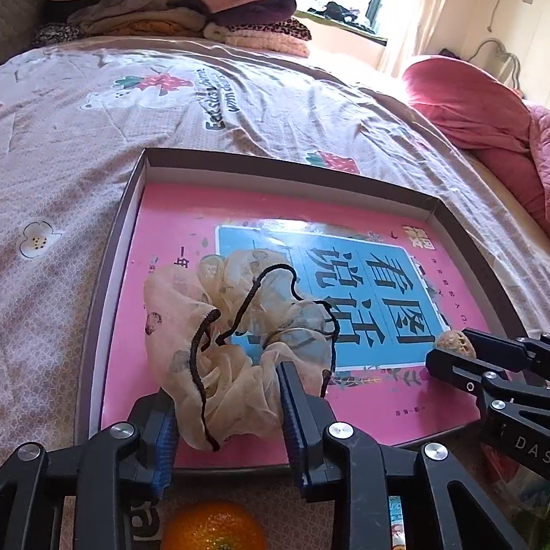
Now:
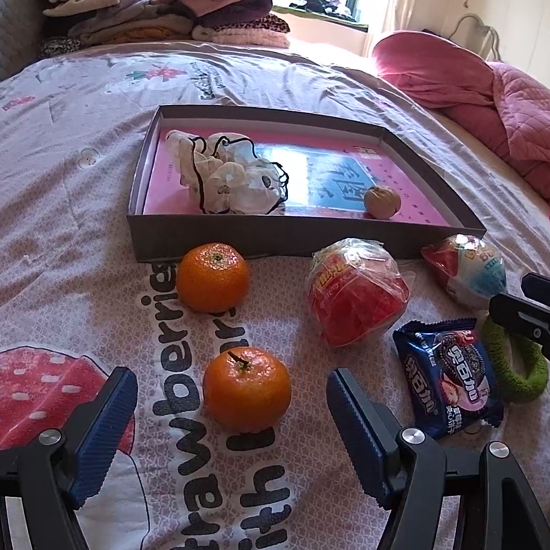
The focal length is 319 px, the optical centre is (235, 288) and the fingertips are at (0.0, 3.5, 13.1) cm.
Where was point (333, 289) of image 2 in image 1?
out of view
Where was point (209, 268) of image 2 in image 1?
out of view
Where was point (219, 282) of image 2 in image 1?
out of view
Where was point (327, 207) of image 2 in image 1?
[377, 366]
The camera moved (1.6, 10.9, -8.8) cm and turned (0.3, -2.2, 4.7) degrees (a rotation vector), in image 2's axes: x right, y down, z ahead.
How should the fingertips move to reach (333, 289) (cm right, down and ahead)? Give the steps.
Match in image 1: out of view, so can't triangulate
Depth: about 14.3 cm
Right of the camera: about 4.6 cm
Down from the camera: about 0.1 cm
From the fingertips = (right, down, depth) - fingertips = (4.6, 0.1, 14.3) - (0.0, 3.5, 13.1) = (4.6, -3.4, 1.2) cm
Would closing now pinch that exact spot? no
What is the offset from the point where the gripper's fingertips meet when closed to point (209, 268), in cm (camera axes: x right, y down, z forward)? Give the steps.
Match in image 1: out of view, so can't triangulate
Depth: about 16.7 cm
Right of the camera = (x - centre x) * depth / focal length = (209 - 235) * 16.7 / 319 = -1.4 cm
Down from the camera = (y - centre y) * depth / focal length = (268 - 288) * 16.7 / 319 = -1.0 cm
From the fingertips = (right, down, depth) - fingertips = (-1.4, -1.0, 16.7) - (0.0, 3.5, 13.1) = (-1.4, -4.5, 3.6) cm
Would closing now pinch that exact spot? no
